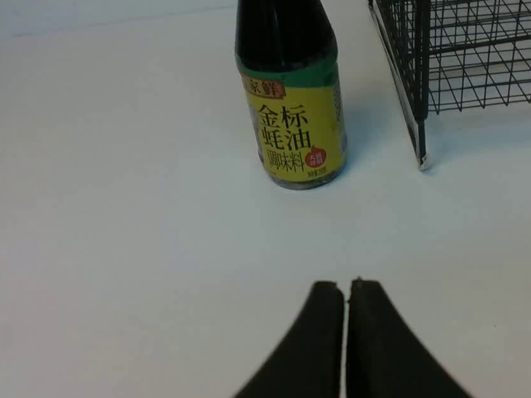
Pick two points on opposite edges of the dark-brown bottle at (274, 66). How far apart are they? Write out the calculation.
Actual span ≈ 5.4 cm
Edges: (239, 70), (337, 61)
Span in the image = √((337 - 239)² + (70 - 61)²) = 98 px
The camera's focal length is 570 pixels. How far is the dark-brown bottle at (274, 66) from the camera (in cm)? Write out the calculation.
Distance = focal length × actual span / span in the image = 570 × 5.4 / 98 = 31.4 cm
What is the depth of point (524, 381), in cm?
24.9
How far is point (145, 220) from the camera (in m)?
0.346
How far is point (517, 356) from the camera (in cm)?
25.9
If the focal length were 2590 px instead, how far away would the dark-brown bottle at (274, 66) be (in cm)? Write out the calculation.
Distance = focal length × actual span / span in the image = 2590 × 5.4 / 98 = 142.7 cm
